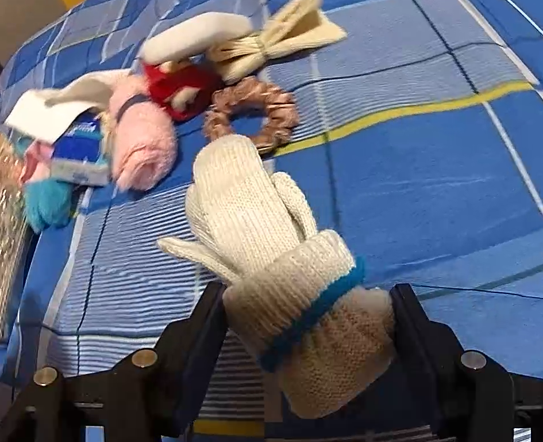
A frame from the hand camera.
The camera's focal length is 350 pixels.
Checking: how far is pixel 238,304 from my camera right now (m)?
0.106 m
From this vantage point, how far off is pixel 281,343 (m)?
0.100 m
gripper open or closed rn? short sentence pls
The gripper is open, with its fingers spread on either side of the knit bundle.
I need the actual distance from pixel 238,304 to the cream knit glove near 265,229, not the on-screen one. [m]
0.027 m
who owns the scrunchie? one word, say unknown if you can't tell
Unknown
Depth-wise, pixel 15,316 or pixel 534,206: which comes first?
pixel 534,206
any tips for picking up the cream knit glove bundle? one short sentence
Grip it gently around the middle so the folded bundle doesn't come undone.
